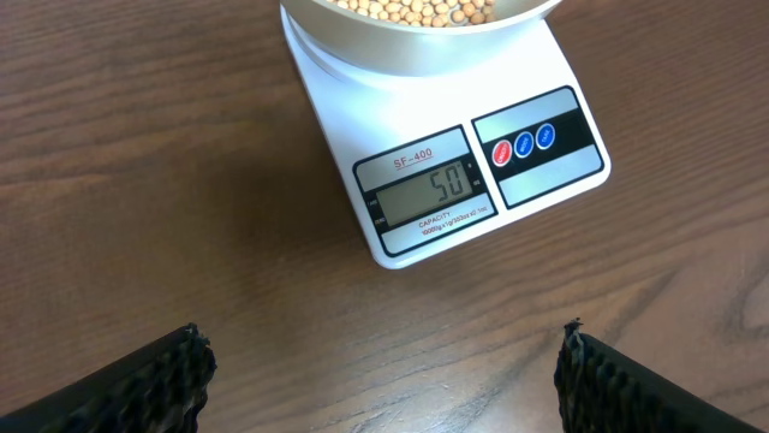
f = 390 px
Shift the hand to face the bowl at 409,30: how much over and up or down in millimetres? 8 to the right, 71 up
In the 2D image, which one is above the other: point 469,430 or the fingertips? the fingertips
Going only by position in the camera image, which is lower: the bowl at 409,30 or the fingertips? the fingertips
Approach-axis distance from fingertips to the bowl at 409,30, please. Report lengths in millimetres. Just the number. 82
